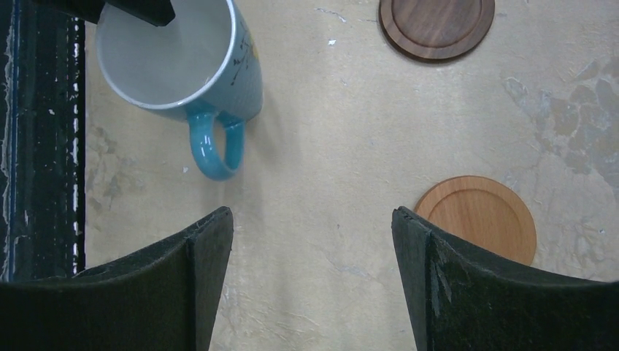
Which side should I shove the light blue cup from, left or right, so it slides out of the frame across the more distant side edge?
left
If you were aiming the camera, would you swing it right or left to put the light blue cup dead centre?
left
